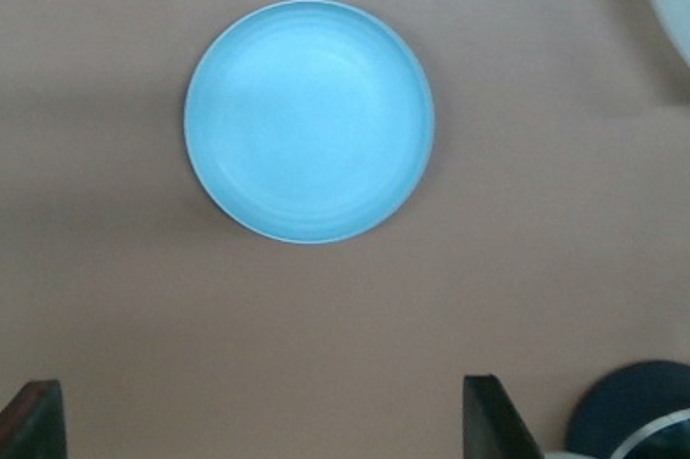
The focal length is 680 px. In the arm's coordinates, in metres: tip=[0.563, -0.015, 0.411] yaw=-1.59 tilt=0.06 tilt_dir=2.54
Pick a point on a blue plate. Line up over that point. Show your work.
Blue plate: at (309, 100)
Going straight down, the gripper lands at: (308, 130)
Offset right in the picture ≈ 0.001 m
Offset up in the picture ≈ 0.024 m
Picture right, in the arm's axes = (cos(yaw), sin(yaw)) = (cos(-1.59), sin(-1.59)) = (-0.019, -1.000)
Picture up, in the arm's axes = (-sin(yaw), cos(yaw)) = (1.000, -0.019)
Move = offset right * picture right + offset up * picture up = 0.001 * (-0.019, -1.000) + 0.024 * (1.000, -0.019) = (0.024, -0.001) m
Target = tip + move = (0.563, -0.015) + (0.024, -0.001) = (0.587, -0.016) m
Length of the move = sqrt(0.024^2 + (-0.001)^2) = 0.024 m
Lined up already (within 0.02 m)? 0.024 >= 0.02, so no
